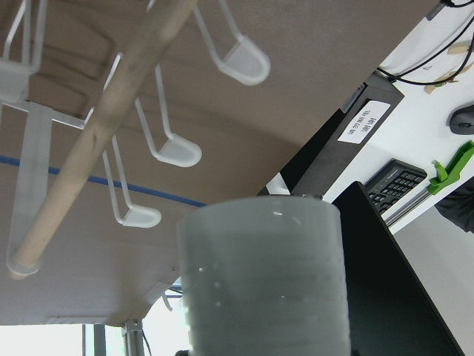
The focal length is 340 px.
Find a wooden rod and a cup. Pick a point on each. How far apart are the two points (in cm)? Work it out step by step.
Wooden rod: pixel (167, 16), depth ≈ 13.0 cm
Cup: pixel (262, 257), depth ≈ 11.2 cm
Offset in the image plane ≈ 9.4 cm
Depth offset = 13.0 - 11.2 = 1.8 cm
Total distance = √(offset in the image plane² + depth offset²) = √(9.4² + 1.8²) = 9.6 cm
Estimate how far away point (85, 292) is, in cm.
59.4
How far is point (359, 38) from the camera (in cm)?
37.3
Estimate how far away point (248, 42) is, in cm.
16.6
